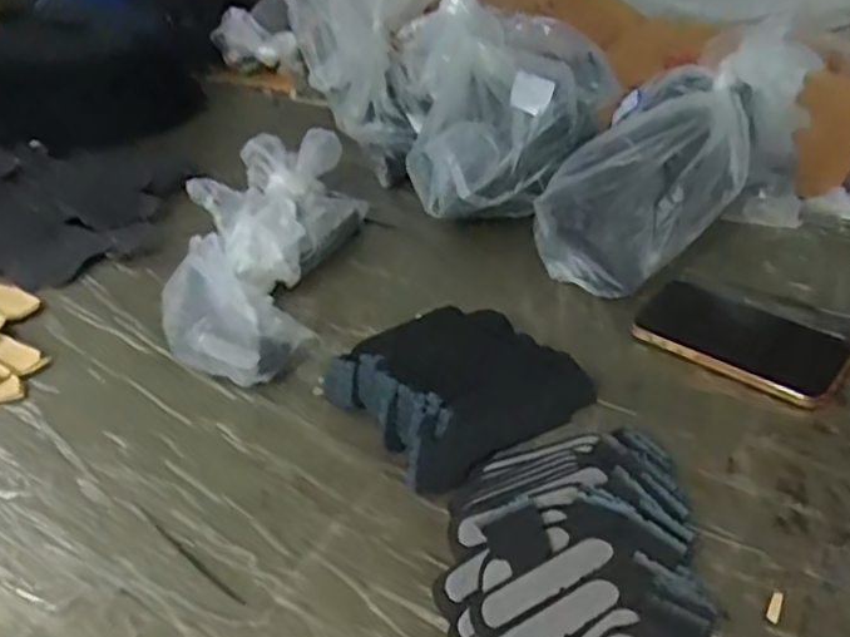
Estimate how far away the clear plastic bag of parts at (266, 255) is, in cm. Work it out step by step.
Edges: (318, 128), (210, 375)
Actual size ≈ 24.2 cm
Size in pixels = √((318 − 210)² + (375 − 128)²) = 270 px
Focal length ≈ 750 px
Distance from the camera = focal length × actual size / size in pixels = 750 × 24.2 / 270 = 67.2 cm
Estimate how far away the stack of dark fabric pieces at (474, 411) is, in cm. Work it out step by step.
Edges: (323, 382), (594, 401)
Actual size ≈ 19.9 cm
Size in pixels = √((594 − 323)² + (401 − 382)²) = 272 px
Distance from the camera = focal length × actual size / size in pixels = 750 × 19.9 / 272 = 54.9 cm
